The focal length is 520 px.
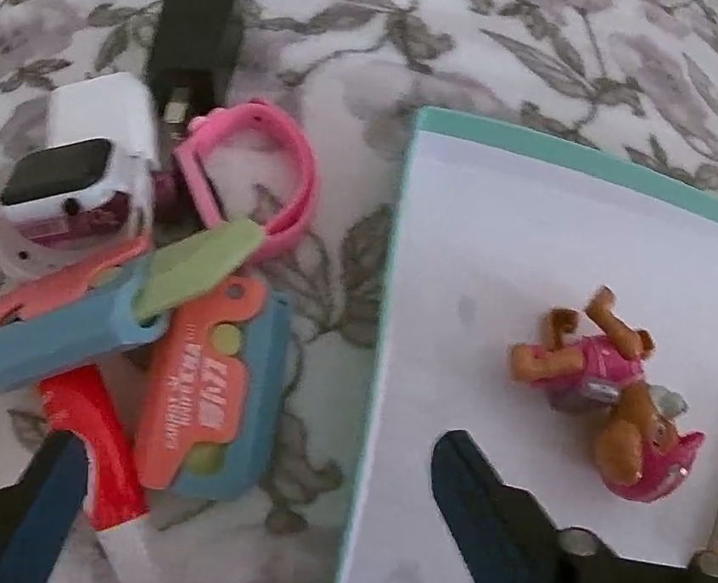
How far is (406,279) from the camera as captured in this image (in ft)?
0.62

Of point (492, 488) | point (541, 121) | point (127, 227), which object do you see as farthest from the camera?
point (541, 121)

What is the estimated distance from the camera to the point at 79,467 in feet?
0.30

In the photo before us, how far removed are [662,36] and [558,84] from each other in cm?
13.0

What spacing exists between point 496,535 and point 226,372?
98 millimetres

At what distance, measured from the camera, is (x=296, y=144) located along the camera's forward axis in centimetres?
18.8

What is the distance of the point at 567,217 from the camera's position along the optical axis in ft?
0.69

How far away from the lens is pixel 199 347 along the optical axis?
5.98 inches

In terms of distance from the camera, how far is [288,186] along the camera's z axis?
19.6 centimetres

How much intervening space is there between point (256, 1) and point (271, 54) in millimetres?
39

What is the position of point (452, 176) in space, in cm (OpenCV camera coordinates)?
(3.9, -4.6, 20.5)

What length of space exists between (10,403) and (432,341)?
15.5 centimetres

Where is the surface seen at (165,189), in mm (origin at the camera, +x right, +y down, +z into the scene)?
(-67, -36, 172)

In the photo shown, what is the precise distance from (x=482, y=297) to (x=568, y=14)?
0.20 meters

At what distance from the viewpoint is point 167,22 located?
169 mm

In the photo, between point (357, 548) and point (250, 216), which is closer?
point (357, 548)

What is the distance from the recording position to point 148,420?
0.471 ft

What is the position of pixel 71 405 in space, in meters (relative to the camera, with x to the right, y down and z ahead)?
(-0.087, 0.035, 0.139)

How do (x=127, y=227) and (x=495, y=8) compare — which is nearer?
(x=127, y=227)

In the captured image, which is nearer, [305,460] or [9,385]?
[9,385]

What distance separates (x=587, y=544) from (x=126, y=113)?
0.610ft

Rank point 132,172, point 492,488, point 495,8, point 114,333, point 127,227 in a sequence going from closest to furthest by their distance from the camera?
point 492,488 → point 114,333 → point 132,172 → point 127,227 → point 495,8

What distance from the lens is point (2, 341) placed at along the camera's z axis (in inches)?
5.04
